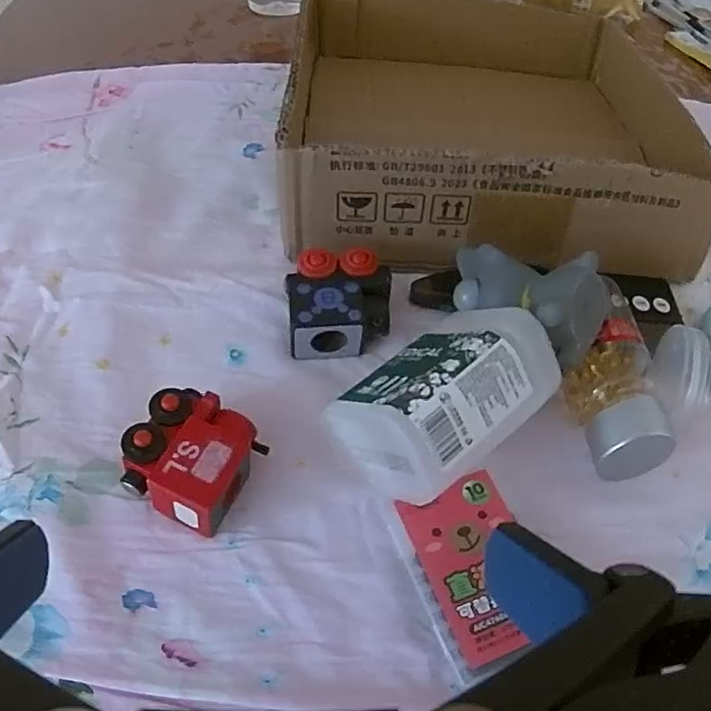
Q1. Would 'it's to the left of the red toy train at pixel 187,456' be a correct hint for locating the white bottle at pixel 422,419 in this photo?
Options: no | yes
A1. no

Q2. Rotate this image 180 degrees: would the white bottle at pixel 422,419 then appear higher than the red card pack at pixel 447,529?
Options: no | yes
A2. no

Q3. If crop_x is updated from the red card pack's center x to the red toy train's center x, does the crop move toward the left or right?
Options: right | left
A3. left

